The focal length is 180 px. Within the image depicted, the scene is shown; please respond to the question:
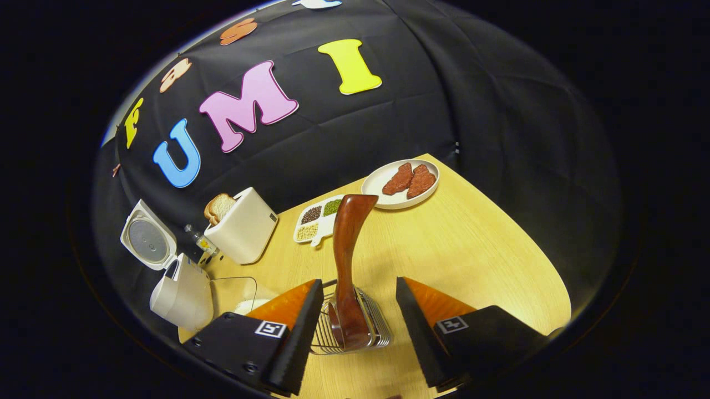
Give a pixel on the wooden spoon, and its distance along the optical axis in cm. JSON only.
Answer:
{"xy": [347, 260], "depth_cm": 14.7}

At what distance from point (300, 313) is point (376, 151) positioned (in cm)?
63.5

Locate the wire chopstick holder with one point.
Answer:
[378, 330]

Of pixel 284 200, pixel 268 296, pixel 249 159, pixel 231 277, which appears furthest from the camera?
pixel 284 200

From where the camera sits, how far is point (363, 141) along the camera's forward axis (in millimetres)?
610

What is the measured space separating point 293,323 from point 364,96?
0.676 m

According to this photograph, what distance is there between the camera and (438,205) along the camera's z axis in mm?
320

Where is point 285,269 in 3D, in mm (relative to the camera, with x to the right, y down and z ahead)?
(-153, 164, 348)

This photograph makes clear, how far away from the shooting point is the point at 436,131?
24.17 inches

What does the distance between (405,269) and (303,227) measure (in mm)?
286

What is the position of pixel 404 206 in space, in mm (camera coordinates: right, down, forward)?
(100, 7, 347)

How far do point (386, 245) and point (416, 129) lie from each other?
54.2cm

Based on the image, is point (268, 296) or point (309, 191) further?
point (309, 191)

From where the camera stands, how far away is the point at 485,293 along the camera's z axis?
0.495 feet

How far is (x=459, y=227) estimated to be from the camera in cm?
25.7

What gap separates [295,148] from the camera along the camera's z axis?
0.587m

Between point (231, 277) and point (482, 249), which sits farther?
point (231, 277)

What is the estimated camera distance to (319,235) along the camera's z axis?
382 mm

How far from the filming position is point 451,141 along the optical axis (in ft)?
2.109
